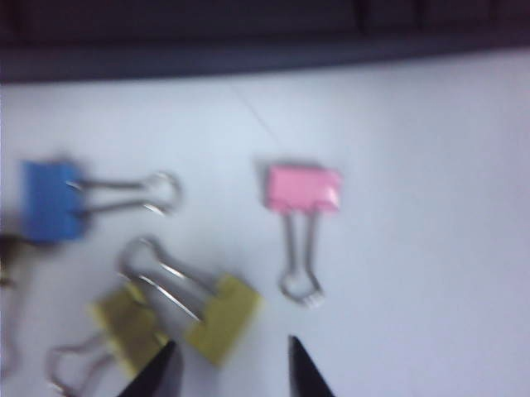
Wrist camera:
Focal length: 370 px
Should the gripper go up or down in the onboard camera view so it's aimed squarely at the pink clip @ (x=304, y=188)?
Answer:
Up.
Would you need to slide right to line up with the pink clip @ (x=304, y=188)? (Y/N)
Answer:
Y.
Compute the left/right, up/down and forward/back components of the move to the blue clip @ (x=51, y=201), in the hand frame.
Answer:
Left: 2.4 in, up: 0.8 in, forward: 1.6 in.
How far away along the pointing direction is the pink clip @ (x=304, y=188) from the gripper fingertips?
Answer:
Around 2.2 in.
